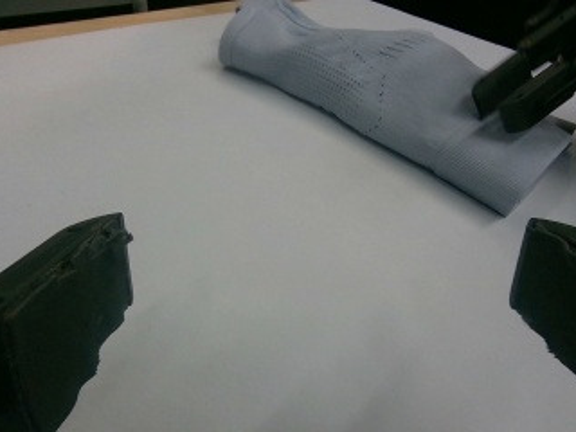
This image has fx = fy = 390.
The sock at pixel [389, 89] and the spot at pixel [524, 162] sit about 10.1 cm from each other.
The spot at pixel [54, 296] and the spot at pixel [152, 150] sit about 20.6 cm from each other.
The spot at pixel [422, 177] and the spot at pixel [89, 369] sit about 24.2 cm from each other.
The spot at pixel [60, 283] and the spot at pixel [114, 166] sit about 19.0 cm from each other.
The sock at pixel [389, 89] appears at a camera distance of 28.0 cm.
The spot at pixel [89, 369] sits 7.4 cm from the camera.
